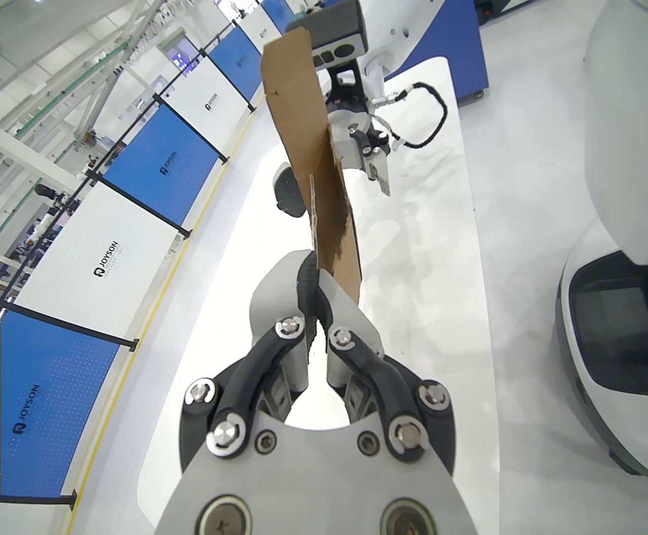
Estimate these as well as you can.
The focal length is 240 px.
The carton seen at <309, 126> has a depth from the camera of 118 millimetres.
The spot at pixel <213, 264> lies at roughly 2376 millimetres from the camera.
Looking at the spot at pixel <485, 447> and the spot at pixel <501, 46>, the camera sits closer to the spot at pixel <485, 447>.
